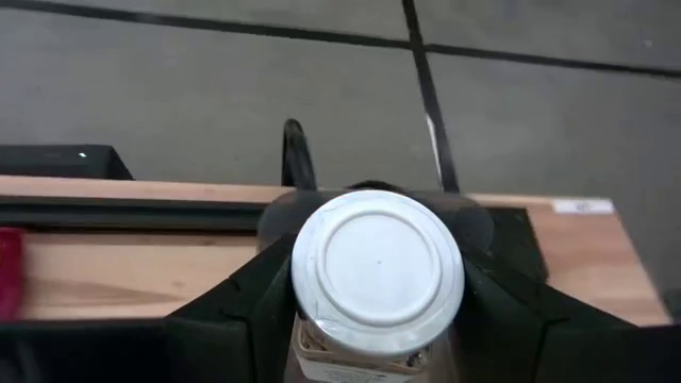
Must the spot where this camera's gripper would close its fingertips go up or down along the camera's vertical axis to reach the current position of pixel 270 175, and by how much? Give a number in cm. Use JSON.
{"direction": "up", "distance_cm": 8.7}

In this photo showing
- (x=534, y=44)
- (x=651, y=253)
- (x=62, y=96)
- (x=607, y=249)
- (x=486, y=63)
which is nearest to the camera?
(x=607, y=249)

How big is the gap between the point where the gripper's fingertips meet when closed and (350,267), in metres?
0.023

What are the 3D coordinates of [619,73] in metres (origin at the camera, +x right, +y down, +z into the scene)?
(1.769, -0.757, 2.180)

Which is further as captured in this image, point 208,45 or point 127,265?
point 208,45

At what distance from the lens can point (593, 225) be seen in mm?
334

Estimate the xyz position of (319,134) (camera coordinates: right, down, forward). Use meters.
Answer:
(-0.090, -0.247, 1.464)

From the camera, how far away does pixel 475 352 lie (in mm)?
83

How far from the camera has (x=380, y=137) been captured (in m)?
1.516

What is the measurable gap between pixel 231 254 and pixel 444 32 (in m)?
2.167

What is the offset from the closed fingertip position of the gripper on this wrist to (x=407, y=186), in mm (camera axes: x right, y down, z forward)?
(257, -45, 1299)

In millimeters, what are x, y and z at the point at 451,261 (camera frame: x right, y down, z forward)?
(29, 18, 90)

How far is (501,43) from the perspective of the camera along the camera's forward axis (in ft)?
6.910

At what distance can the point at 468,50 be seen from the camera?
6.577 feet

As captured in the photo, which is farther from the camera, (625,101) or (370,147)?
(625,101)

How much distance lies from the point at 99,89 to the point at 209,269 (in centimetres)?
150.9

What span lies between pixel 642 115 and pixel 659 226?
779 millimetres

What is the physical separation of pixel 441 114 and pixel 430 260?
1.712 metres

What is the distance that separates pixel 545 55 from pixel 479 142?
990 mm

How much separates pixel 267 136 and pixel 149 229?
1.192m

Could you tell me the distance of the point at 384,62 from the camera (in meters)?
1.793

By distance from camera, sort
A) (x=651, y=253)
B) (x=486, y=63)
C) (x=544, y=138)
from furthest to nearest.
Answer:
1. (x=486, y=63)
2. (x=544, y=138)
3. (x=651, y=253)

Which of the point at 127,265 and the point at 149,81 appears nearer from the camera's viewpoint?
the point at 127,265

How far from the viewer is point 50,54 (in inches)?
56.44

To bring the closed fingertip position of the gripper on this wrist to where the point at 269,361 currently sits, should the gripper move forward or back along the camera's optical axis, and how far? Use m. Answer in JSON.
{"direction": "back", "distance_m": 0.037}

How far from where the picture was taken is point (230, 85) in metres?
1.516

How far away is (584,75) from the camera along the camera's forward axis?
2099mm
